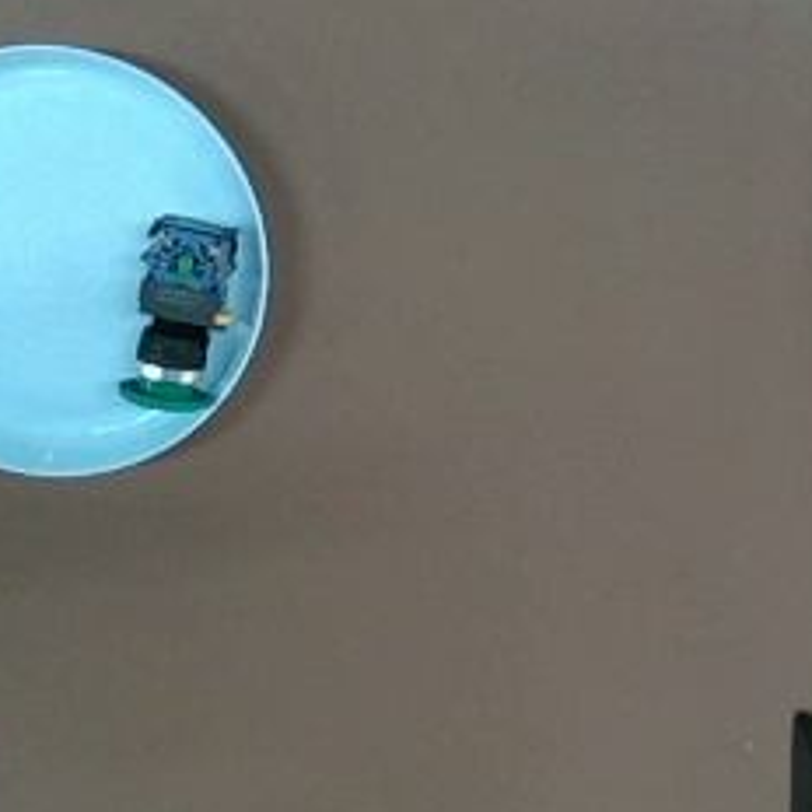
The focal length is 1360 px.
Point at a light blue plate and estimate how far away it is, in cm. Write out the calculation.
Pixel: (1, 194)
Edges: (47, 47), (47, 474)
Size in pixels = 474 - 47 = 427 px
Actual size ≈ 18.3 cm
Distance from the camera = focal length · actual size / size in pixels = 1360 · 18.3 / 427 = 58.3 cm
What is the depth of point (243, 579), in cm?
60.7
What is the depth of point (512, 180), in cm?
58.1
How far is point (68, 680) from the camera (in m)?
0.614
